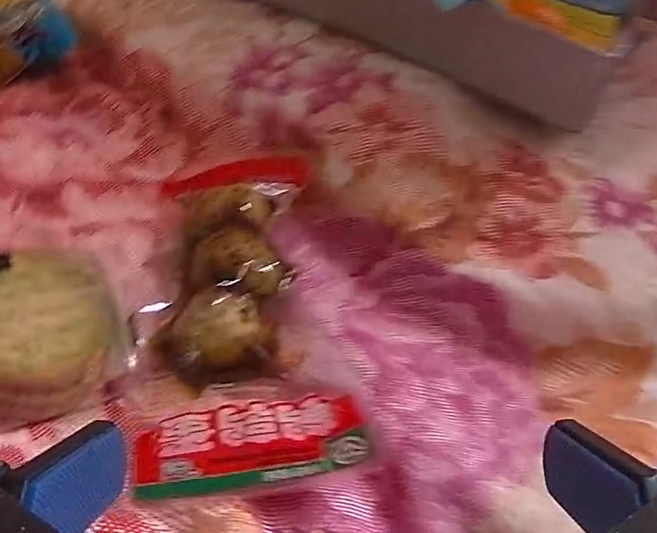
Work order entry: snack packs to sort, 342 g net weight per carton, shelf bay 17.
Query: how far is it the point at (32, 336) to point (309, 278)
[cm]
Result: 10.1 centimeters
Query: how far is point (206, 470) from point (619, 313) in real life
[cm]
Result: 15.1 centimeters
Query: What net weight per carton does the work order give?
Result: The work order gives a net weight of 342 g per carton.
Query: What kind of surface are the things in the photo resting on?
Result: They are resting on a soft fabric with a floral pattern.
Query: From where this photo was taken, how far away is the point at (32, 336)? [cm]
Result: 16.1 centimeters
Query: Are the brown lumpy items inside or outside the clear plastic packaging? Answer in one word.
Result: Inside
Query: How far off is the red pack at (253, 446) from point (401, 408)? [cm]
Result: 4.5 centimeters
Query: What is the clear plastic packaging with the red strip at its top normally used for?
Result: It is used to hold and protect the items packed inside it.
